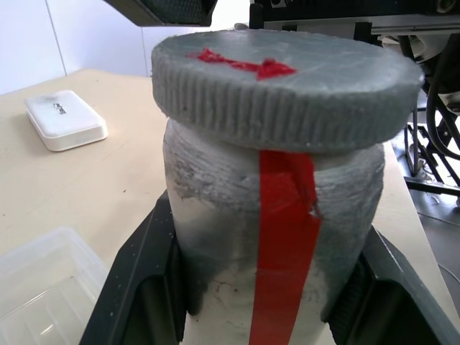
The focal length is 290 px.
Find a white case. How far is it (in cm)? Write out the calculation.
Location: (66, 122)
Opposite edges: (35, 127), (94, 111)
Apparent size = sqrt((94 - 35)**2 + (127 - 111)**2) = 61 px
True size ~ 8.4 cm
Depth = focal length * true size / apparent size = 290 * 8.4 / 61 = 39.9 cm
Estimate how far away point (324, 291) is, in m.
0.06
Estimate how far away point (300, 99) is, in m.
0.05
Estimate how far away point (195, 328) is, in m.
0.07
